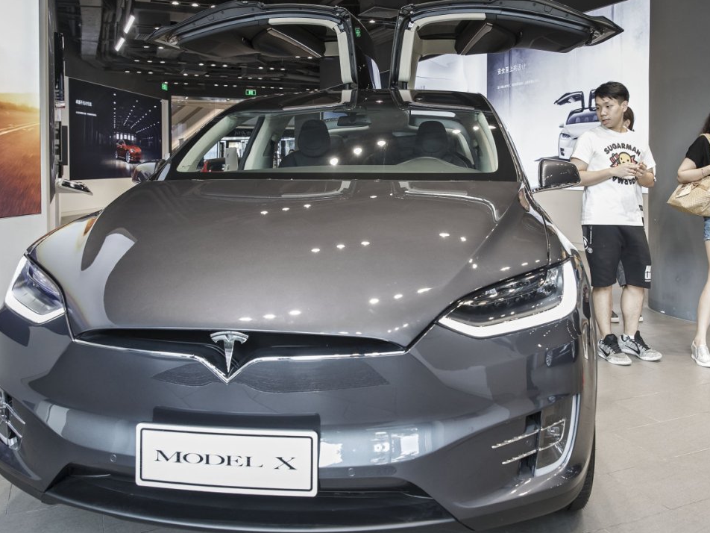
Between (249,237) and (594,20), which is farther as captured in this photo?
(594,20)

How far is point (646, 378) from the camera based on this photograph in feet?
10.7

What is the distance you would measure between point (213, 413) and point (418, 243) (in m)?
0.53

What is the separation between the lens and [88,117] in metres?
16.2

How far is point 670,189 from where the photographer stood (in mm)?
4693

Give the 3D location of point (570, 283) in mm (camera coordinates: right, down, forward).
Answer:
(455, 35, 1476)

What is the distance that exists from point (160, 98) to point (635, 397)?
20326 millimetres

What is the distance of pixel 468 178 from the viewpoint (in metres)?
2.06

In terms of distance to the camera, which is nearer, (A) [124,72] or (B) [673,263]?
(B) [673,263]

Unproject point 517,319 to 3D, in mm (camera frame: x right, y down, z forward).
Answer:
(314, 101, 1354)

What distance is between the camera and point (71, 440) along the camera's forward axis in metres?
1.33

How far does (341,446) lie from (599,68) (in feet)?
24.6

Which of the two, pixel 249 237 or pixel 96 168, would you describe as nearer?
pixel 249 237

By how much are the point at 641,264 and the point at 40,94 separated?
3.82m

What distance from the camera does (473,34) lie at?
3.66 meters

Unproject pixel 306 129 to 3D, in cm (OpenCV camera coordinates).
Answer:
(-16, -46, 240)

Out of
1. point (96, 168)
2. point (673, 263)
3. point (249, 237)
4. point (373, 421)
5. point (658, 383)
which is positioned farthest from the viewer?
point (96, 168)

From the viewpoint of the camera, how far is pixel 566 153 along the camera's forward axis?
28.1ft

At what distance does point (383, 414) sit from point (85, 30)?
12680mm

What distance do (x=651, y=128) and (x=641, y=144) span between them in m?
1.57

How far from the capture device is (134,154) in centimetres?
1915

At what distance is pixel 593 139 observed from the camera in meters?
3.54

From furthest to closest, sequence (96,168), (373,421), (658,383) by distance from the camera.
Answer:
1. (96,168)
2. (658,383)
3. (373,421)
